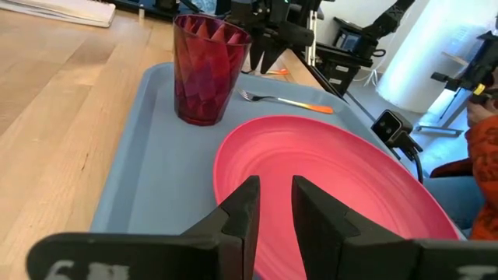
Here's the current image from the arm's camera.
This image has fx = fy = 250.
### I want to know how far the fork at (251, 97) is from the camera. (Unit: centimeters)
43.1 cm

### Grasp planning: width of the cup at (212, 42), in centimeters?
7.7 cm

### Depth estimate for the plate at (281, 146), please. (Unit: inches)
12.9 in

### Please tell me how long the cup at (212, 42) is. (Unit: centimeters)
13.2 cm

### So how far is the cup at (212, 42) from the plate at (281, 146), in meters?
0.151 m

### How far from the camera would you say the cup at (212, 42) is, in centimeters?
25.6 cm

